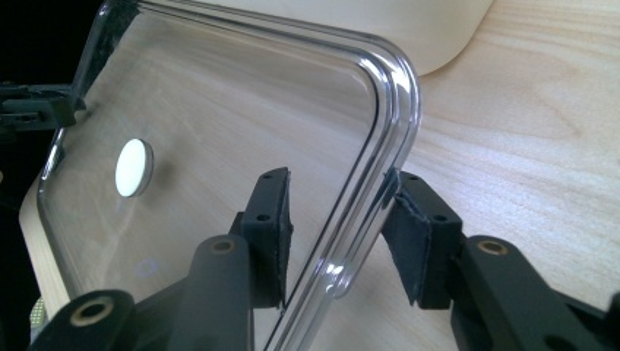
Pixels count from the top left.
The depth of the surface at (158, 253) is 19 centimetres.
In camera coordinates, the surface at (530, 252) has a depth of 10 centimetres.
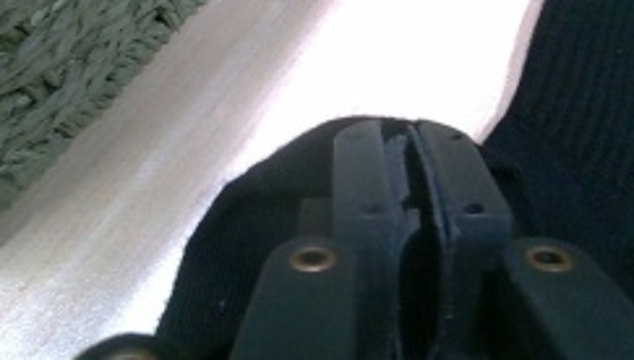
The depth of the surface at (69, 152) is 11 centimetres.
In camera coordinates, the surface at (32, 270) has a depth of 10 centimetres.
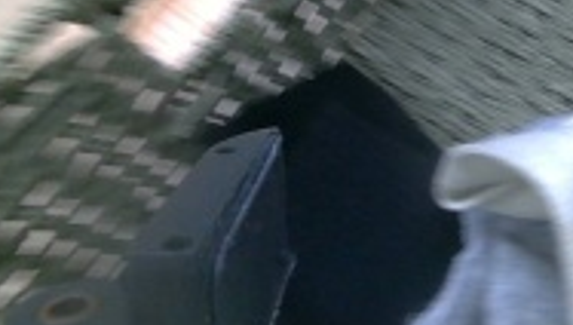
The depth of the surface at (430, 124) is 24 centimetres.
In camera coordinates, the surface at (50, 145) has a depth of 19 centimetres.
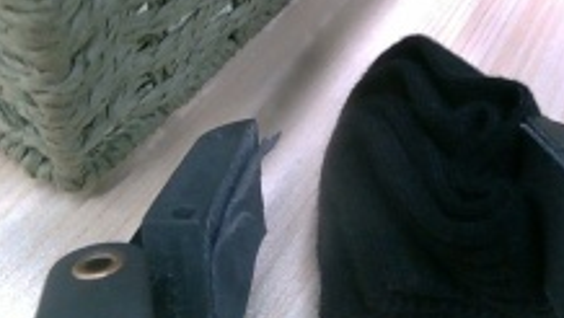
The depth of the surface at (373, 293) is 9 centimetres.
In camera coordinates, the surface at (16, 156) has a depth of 13 centimetres.
